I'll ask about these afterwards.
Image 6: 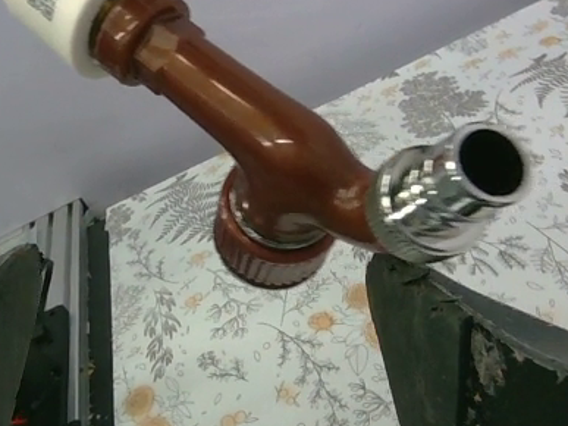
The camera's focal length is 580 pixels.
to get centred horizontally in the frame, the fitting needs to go left.
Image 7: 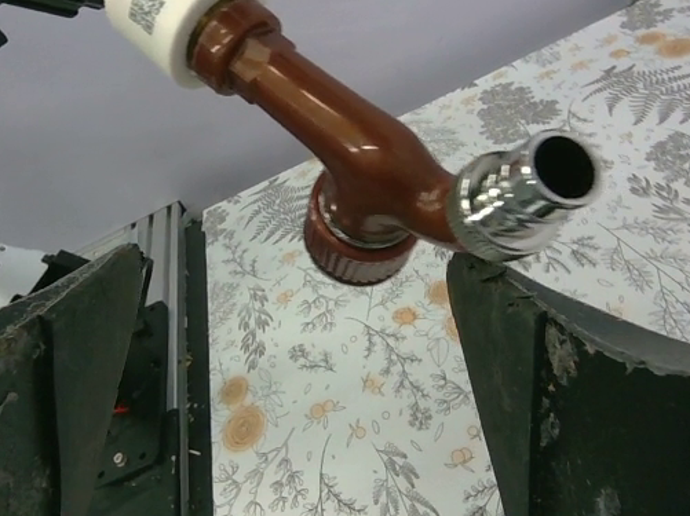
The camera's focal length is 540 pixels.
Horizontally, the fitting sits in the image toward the right.
